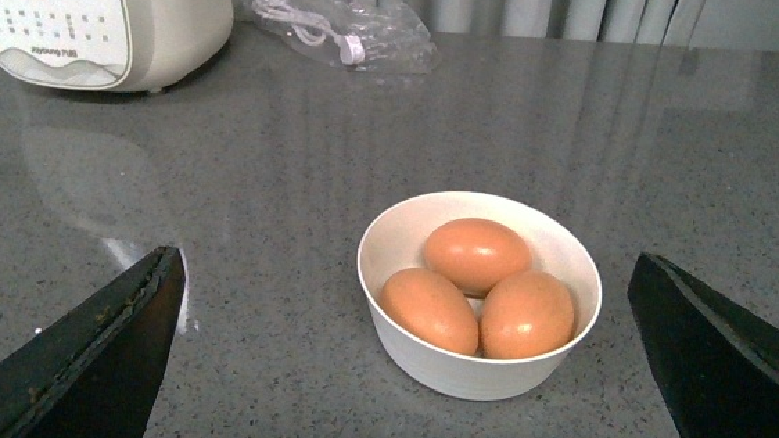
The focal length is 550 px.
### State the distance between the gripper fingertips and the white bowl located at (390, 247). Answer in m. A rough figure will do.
0.21

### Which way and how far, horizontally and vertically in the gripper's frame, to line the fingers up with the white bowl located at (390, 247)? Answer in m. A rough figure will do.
right: 0.01 and down: 0.13

